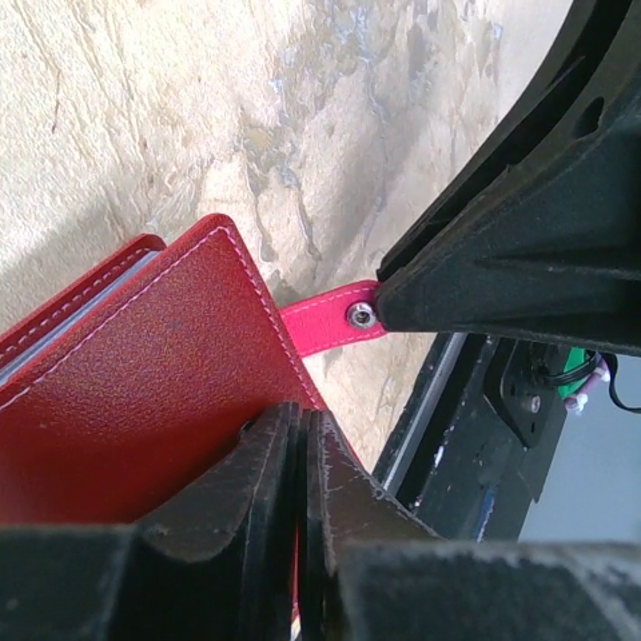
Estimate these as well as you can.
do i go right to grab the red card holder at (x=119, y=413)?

nope

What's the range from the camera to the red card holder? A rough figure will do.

That's 12 centimetres.

